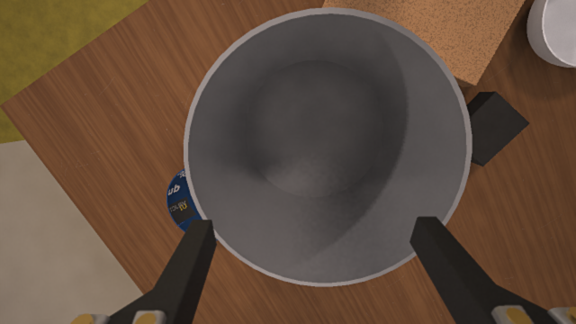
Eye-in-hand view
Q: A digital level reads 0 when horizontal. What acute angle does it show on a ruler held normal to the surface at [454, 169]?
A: Around 0 deg.
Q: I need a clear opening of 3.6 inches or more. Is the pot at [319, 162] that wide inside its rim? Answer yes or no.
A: Yes.
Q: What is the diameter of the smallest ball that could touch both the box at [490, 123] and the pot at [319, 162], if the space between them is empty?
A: Around 2.4 inches.
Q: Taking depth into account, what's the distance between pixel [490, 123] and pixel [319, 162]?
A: Around 7.3 inches.
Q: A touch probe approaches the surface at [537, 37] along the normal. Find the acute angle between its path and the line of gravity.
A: Around 84 deg.
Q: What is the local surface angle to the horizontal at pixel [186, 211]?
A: Around 56 deg.
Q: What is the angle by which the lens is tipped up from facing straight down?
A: Around 15 deg.
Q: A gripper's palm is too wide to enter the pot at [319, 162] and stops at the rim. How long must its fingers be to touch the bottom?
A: Around 6.0 inches.
